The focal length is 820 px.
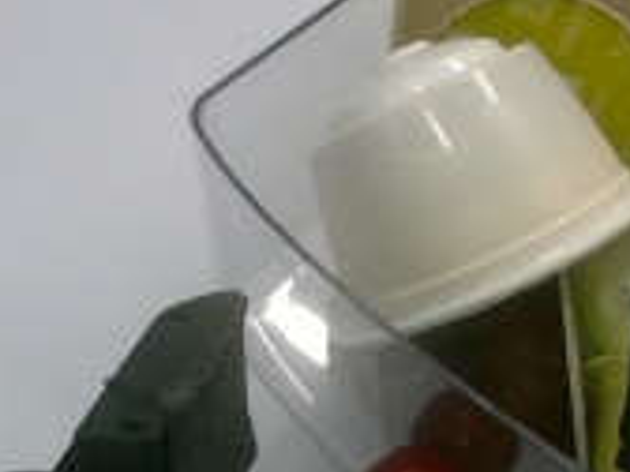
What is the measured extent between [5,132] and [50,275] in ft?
0.257

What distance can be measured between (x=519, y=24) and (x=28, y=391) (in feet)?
0.608

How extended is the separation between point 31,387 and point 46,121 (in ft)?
0.424

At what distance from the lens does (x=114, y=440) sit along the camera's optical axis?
0.229 feet

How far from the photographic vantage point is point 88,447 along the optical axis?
0.070m

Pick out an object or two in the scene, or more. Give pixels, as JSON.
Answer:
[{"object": "clear drawer", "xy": [320, 354]}]

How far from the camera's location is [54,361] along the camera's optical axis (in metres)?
0.270

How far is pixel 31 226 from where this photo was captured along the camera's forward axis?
309mm

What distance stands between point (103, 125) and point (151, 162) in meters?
0.030

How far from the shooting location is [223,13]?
414 millimetres

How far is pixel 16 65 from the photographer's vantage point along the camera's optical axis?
36.8cm

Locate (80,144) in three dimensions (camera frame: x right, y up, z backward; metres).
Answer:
(-0.095, 0.037, -0.341)

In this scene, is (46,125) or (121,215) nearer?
(121,215)

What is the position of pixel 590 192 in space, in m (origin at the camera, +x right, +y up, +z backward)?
(0.048, 0.007, -0.140)

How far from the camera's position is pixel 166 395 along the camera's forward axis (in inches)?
2.98

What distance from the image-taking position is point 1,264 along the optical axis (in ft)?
0.967
